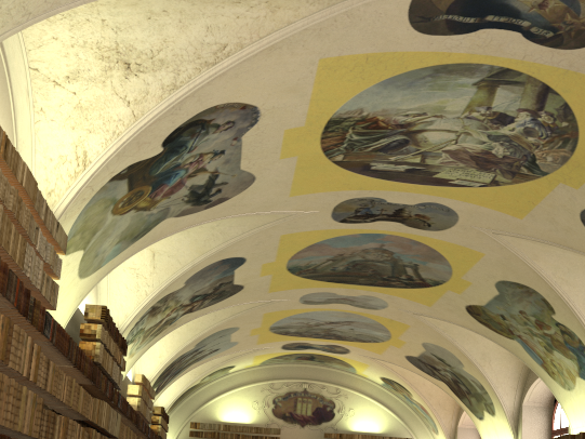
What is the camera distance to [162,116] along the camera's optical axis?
464 inches

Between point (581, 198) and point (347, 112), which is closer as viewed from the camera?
point (347, 112)

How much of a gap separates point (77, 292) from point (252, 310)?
38.6 ft

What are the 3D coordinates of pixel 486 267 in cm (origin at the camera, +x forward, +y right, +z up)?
(2029, 413, -102)

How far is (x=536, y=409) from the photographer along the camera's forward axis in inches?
1074

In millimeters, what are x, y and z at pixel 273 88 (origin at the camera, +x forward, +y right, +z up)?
(12419, -240, 1657)

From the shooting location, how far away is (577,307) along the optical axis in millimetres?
19499

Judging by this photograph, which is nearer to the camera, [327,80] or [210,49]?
[210,49]

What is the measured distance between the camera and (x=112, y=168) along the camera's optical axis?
12.2 m

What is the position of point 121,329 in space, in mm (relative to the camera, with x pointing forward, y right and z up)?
(19385, -3439, -2218)

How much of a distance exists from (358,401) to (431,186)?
70.5 feet

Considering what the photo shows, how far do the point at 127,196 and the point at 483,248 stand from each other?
8.58 meters

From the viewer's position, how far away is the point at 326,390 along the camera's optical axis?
36.9 metres

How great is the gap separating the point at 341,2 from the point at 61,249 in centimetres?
426

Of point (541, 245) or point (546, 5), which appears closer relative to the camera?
point (546, 5)

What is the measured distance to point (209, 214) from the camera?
1647cm

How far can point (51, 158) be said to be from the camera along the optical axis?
11.8 meters

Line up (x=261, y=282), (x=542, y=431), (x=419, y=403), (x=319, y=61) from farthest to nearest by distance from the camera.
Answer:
(x=419, y=403) > (x=542, y=431) > (x=261, y=282) > (x=319, y=61)

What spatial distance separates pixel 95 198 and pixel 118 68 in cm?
203

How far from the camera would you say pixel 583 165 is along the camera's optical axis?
1451cm

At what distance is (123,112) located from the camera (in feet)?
38.0

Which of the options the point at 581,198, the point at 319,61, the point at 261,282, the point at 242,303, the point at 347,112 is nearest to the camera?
the point at 319,61

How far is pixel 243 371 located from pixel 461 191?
2156cm
